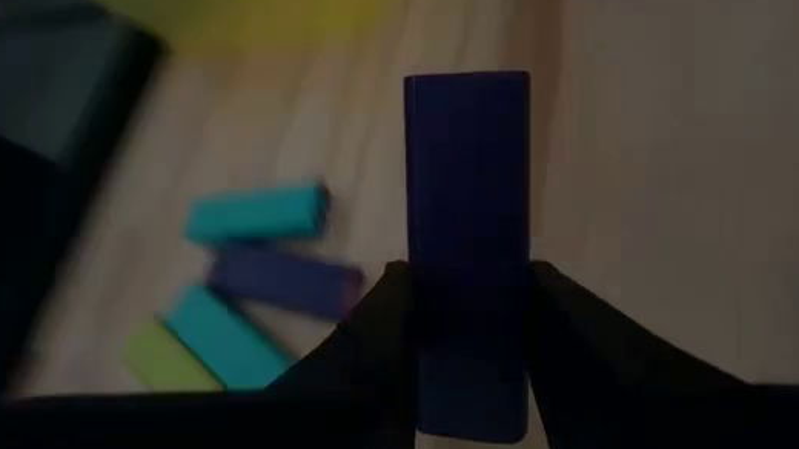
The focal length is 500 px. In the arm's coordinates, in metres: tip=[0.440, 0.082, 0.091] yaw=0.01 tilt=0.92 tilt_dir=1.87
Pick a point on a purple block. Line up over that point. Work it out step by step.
Purple block: at (466, 209)
Where the gripper would land: (473, 285)
Gap right in the picture ≈ 0.005 m
Gap up in the picture ≈ 0.008 m
Picture right, in the arm's axes = (cos(yaw), sin(yaw)) = (cos(0.01), sin(0.01)) = (1.000, 0.010)
Picture up, in the arm's axes = (-sin(yaw), cos(yaw)) = (-0.010, 1.000)
Move = gap right × picture right + gap up × picture up = 0.005 × (1.000, 0.010) + 0.008 × (-0.010, 1.000) = (0.005, 0.008) m
Target = tip + move = (0.440, 0.082) + (0.005, 0.008) = (0.445, 0.090) m
Length of the move = √(0.005² + 0.008²) = 0.009 m
Lined up to begin with (within 0.02 m)? 0.009 < 0.02, so yes
